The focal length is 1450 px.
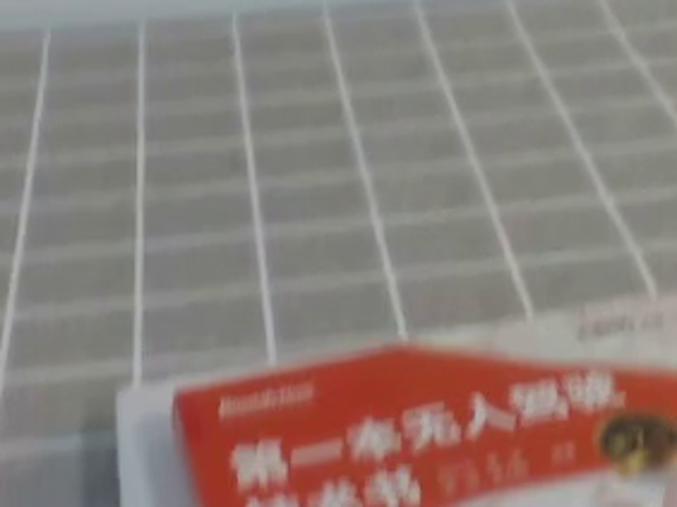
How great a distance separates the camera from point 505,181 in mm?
598

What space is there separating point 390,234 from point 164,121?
5.65 inches

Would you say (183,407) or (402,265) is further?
(402,265)

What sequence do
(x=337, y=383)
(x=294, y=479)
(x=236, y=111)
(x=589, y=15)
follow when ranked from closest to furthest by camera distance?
(x=294, y=479) → (x=337, y=383) → (x=236, y=111) → (x=589, y=15)

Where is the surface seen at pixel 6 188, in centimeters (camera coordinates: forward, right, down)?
(62.0, -14.1, -2.8)

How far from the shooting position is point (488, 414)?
42.6 centimetres

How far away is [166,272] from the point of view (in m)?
0.559

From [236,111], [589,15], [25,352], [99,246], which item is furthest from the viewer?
[589,15]

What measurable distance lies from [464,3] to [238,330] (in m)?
0.287

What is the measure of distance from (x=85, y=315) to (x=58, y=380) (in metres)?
0.038

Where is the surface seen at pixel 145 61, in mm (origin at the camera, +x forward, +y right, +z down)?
(713, -95, -95)

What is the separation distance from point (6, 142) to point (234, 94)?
106mm

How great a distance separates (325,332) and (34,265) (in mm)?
125

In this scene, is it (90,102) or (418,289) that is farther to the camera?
(90,102)

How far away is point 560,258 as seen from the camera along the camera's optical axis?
55.1 cm

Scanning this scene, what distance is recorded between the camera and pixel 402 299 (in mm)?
536

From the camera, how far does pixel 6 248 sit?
58.1 cm

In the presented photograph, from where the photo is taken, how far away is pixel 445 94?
26.17 inches

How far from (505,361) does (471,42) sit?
0.296m

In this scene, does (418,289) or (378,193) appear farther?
(378,193)

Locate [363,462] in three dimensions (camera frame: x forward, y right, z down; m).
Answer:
(0.415, 0.007, 0.059)

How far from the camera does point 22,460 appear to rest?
0.476 m

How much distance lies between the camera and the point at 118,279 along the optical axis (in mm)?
558
